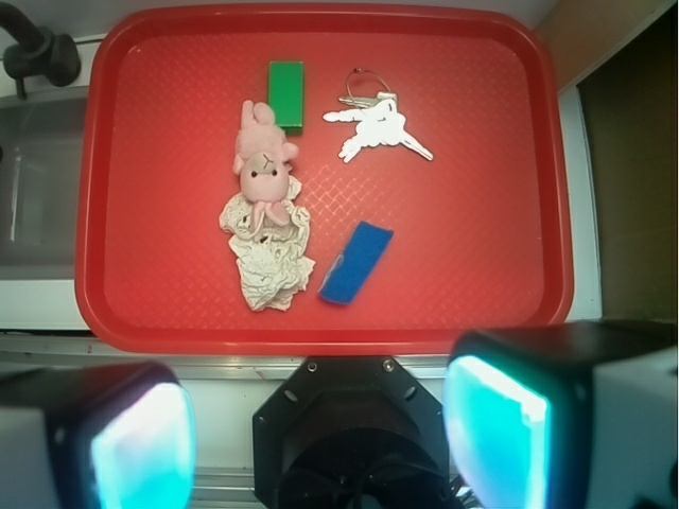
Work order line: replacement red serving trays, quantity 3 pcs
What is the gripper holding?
Nothing
Depth of the crumpled white cloth located at column 267, row 253 from the viewer? Answer in a sentence.
The camera is 288mm from the crumpled white cloth located at column 267, row 253.
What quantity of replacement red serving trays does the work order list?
The work order lists 3 pcs.
I'm wondering how far the crumpled white cloth located at column 267, row 253 is from the green block located at column 284, row 95. Tell me briefly.
Somewhere around 141mm.
How far off is the red tray located at column 467, row 266 from whoever took this picture? Tell me briefly.
304mm.
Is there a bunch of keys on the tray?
Yes, there is a bunch of keys on the tray.
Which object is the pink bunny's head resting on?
The bunny's head is resting on the crumpled whitish material.
